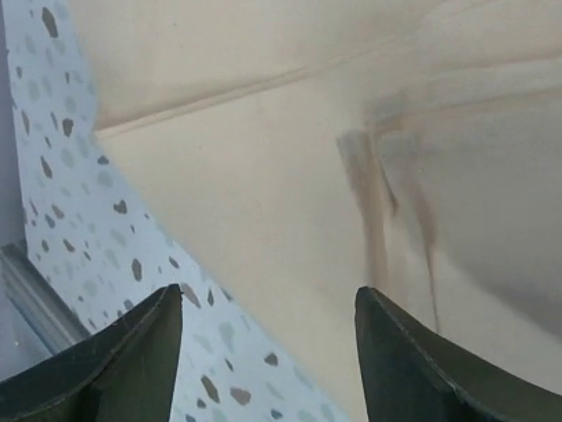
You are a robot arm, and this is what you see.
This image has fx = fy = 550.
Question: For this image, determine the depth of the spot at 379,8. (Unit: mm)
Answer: Its depth is about 186 mm.

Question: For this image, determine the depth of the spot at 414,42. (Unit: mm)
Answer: Its depth is about 181 mm.

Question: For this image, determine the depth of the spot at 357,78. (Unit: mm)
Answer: Its depth is about 202 mm.

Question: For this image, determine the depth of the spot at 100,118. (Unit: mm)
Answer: Its depth is about 349 mm.

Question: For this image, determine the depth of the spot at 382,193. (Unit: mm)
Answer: Its depth is about 207 mm.

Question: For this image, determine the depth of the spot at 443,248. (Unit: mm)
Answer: Its depth is about 197 mm.

